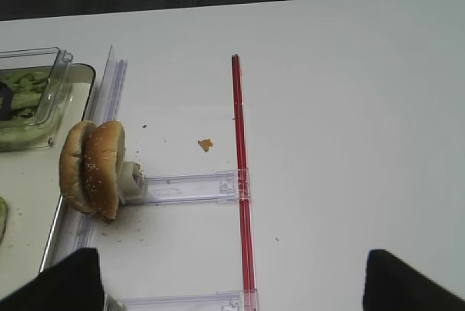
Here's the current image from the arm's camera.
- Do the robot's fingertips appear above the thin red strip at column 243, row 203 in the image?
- No
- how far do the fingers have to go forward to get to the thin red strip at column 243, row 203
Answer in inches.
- 10.1 in
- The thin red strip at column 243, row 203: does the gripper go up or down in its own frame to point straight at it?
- Down
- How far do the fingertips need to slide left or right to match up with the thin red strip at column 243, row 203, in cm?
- Right by 1.2 cm
